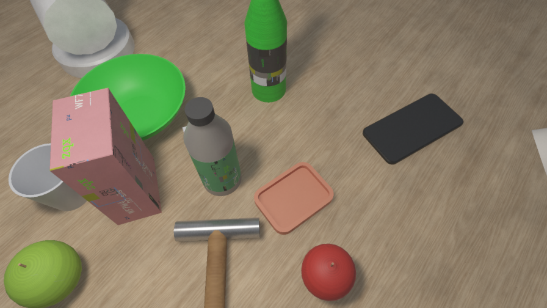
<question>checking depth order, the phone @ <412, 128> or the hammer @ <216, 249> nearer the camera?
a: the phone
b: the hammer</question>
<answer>b: the hammer</answer>
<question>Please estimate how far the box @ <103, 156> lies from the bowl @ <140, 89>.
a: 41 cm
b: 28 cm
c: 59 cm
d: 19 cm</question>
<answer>b: 28 cm</answer>
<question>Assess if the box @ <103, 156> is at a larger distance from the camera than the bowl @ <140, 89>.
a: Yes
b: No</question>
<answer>b: No</answer>
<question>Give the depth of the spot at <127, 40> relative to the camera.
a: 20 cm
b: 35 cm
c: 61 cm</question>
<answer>c: 61 cm</answer>
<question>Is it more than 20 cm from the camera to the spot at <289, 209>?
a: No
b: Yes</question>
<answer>b: Yes</answer>
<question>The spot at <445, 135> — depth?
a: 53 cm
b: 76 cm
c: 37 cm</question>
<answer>a: 53 cm</answer>
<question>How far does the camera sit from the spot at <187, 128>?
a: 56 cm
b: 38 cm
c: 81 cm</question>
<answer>b: 38 cm</answer>
